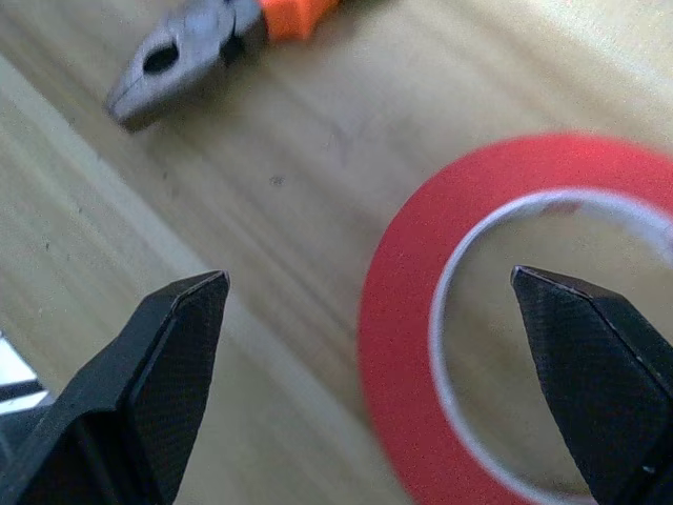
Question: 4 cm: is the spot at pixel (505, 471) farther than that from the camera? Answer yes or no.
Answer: yes

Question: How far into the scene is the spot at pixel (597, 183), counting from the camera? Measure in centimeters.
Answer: about 11.8 cm

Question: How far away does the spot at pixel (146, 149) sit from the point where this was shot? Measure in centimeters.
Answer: about 13.6 cm

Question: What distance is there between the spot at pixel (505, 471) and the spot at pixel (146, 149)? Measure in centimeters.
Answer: about 13.9 cm

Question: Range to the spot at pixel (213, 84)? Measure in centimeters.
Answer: about 13.2 cm

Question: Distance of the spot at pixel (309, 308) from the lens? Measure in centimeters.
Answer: about 12.1 cm

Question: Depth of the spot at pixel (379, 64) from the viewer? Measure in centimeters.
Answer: about 13.9 cm

